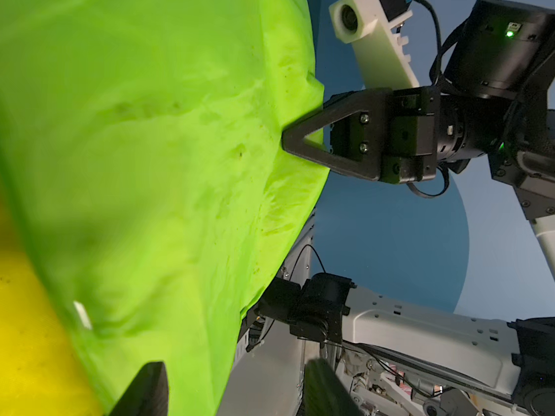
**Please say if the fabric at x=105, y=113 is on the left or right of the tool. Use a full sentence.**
Relative to the end effector, the fabric at x=105, y=113 falls on the left.

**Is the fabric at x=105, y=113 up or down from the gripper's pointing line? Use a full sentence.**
To aim directly at the fabric at x=105, y=113, the end effector must shift, in its own frame, up.

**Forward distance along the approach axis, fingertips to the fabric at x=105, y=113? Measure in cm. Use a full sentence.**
Measured along the approach axis, the fingertips are short of the fabric at x=105, y=113 by 3.9 centimetres.

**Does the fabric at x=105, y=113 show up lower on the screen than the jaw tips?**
No.

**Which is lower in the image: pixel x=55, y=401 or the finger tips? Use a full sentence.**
Pixel x=55, y=401 is lower in the image.

